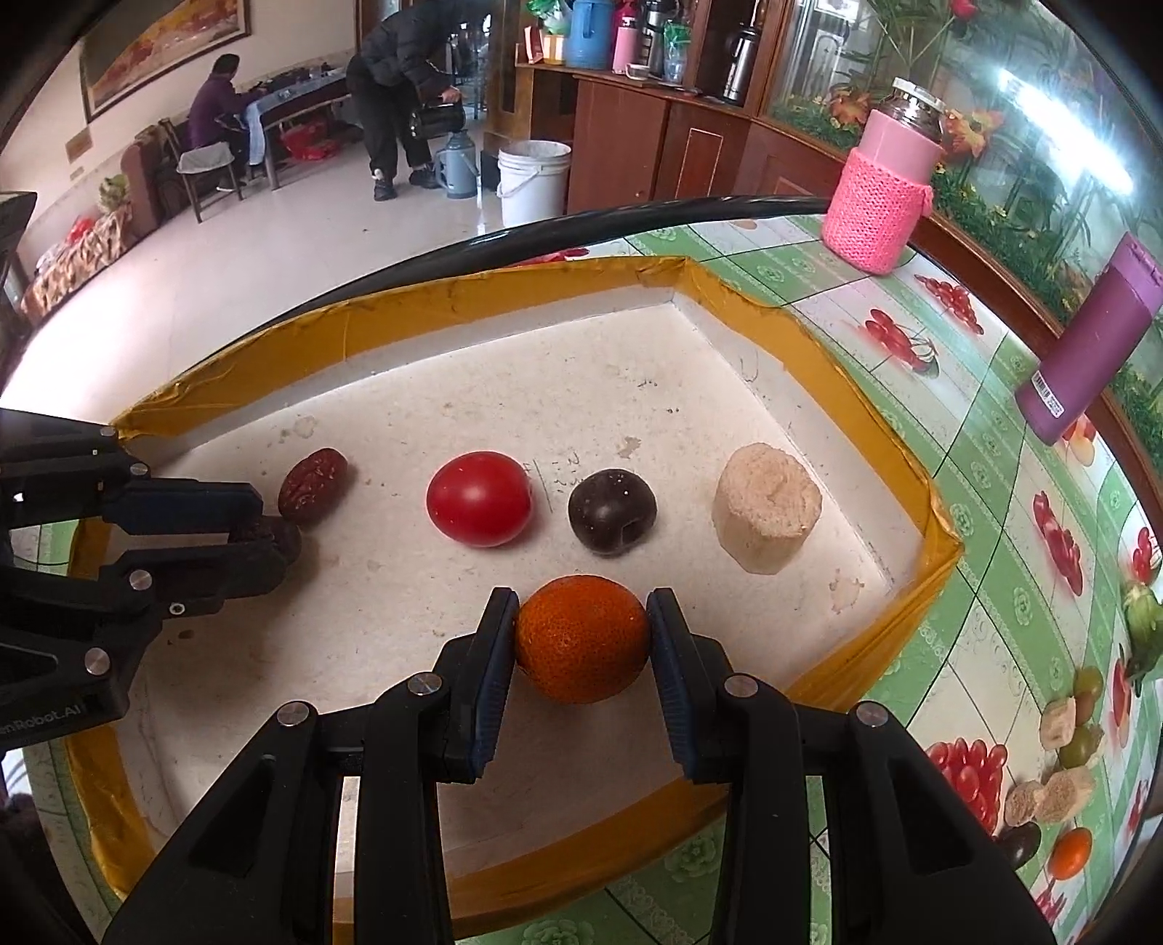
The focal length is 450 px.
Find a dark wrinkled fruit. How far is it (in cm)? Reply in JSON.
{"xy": [611, 503], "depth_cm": 13.4}
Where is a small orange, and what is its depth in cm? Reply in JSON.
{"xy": [583, 634], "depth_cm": 10.1}
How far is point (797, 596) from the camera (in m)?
0.14
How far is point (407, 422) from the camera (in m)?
0.17
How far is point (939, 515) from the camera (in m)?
0.12
